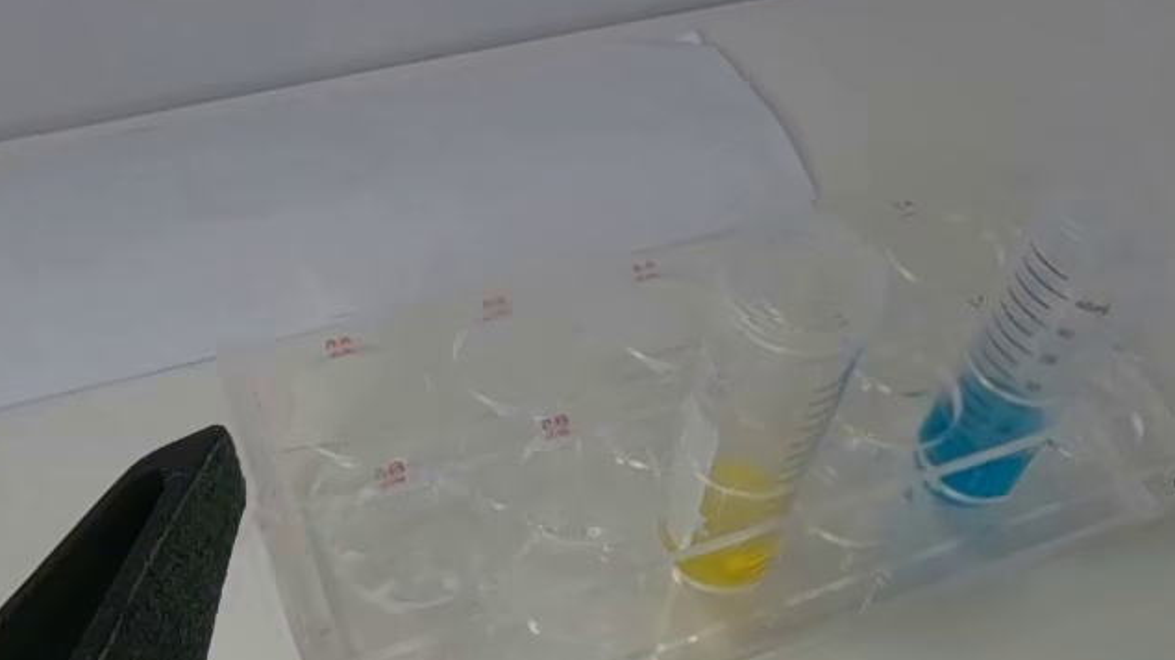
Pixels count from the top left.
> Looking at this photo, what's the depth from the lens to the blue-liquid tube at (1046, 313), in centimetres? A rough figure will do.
~25 centimetres.
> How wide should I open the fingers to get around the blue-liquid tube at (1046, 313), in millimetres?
~24 millimetres.
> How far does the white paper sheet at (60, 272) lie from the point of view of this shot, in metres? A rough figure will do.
~0.36 metres.
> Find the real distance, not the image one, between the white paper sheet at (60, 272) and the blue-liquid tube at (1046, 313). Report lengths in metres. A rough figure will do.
~0.28 metres.
